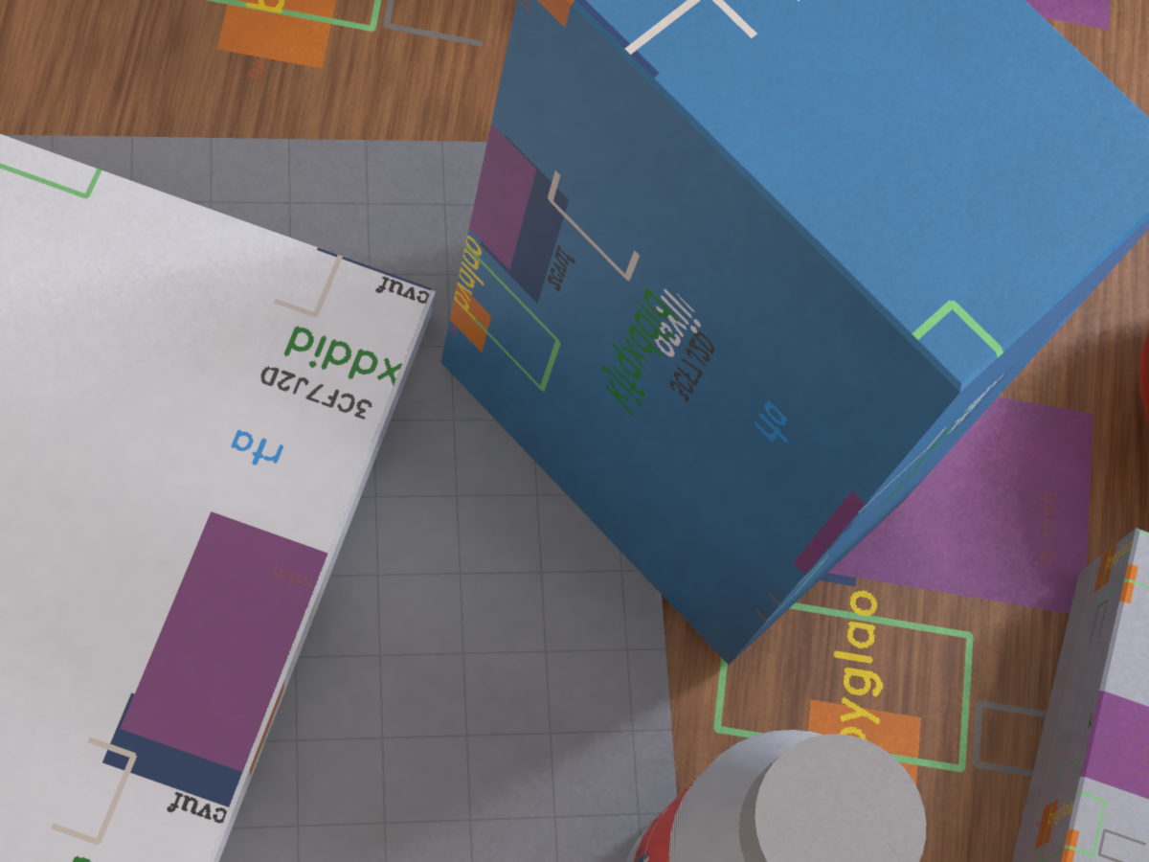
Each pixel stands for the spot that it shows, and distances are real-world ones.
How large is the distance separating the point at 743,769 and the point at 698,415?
0.216 ft

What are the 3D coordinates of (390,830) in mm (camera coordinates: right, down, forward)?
(-39, 85, 444)

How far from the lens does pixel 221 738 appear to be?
432 mm

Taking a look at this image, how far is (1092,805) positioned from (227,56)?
0.871 ft

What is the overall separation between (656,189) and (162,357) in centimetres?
15.6

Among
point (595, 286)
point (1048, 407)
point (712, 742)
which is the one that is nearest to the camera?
point (595, 286)

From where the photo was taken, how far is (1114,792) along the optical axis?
43.5cm

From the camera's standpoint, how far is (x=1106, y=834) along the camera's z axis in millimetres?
431

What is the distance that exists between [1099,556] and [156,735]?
0.702ft

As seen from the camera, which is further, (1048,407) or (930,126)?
(1048,407)

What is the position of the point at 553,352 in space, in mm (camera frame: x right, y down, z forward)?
(-4, -16, 426)

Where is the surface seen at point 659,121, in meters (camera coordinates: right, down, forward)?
(0.013, -0.049, 0.329)

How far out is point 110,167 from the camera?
489 millimetres

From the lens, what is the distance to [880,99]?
32.7 centimetres

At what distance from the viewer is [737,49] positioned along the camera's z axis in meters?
0.327

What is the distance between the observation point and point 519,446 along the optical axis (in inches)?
18.86

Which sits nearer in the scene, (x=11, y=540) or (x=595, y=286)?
(x=595, y=286)

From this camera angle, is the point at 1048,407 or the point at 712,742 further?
the point at 1048,407

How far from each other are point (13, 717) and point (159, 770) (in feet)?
0.104

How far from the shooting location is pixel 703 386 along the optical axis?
381 mm

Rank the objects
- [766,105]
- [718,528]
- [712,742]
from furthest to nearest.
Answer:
[712,742], [718,528], [766,105]

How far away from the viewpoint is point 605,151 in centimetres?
35.0
